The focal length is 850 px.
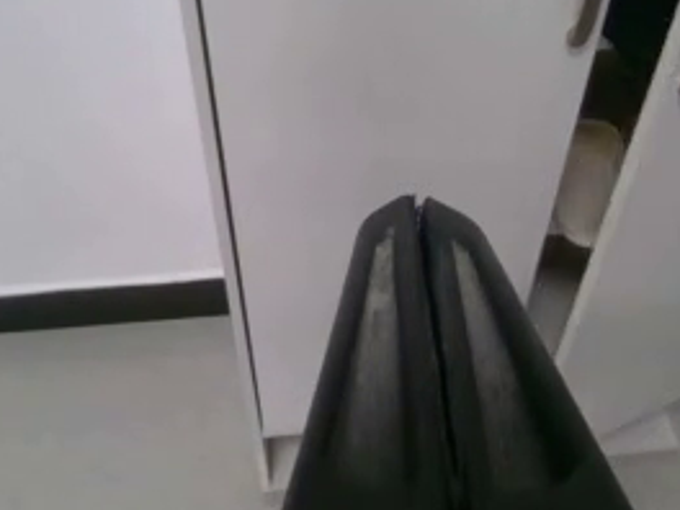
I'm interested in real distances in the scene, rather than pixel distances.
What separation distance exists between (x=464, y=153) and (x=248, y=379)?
366mm

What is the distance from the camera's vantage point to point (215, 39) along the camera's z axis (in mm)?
573

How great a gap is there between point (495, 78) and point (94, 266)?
0.764m

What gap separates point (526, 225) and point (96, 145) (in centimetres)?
56.1

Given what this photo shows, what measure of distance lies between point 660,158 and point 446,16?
194mm

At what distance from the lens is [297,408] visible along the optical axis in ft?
3.167

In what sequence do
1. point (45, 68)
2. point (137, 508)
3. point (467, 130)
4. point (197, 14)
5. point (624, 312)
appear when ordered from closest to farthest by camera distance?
point (197, 14) < point (467, 130) < point (624, 312) < point (45, 68) < point (137, 508)

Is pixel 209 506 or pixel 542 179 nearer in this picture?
pixel 542 179

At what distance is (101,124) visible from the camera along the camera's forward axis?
1025 mm

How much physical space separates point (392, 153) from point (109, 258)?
25.78 inches

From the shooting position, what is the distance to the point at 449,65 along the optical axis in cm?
61.6

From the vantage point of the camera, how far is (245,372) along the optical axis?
891mm

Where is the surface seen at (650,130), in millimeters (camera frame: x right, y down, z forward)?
(212, -86, 578)

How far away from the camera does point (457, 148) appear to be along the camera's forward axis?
68.2cm

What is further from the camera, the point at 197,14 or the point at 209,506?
the point at 209,506

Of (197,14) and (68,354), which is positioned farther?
(68,354)

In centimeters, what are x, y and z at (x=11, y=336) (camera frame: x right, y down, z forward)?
(-50.6, 12.4, 130.1)

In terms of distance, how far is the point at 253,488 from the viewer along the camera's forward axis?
3.802 feet

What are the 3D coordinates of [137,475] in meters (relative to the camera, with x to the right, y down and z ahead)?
(-0.281, 0.303, 1.167)

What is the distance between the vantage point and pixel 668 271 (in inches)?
30.26

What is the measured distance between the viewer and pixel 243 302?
0.803 meters

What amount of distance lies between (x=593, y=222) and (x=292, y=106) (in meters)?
0.400

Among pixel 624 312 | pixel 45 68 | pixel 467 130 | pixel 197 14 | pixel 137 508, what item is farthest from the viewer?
pixel 137 508
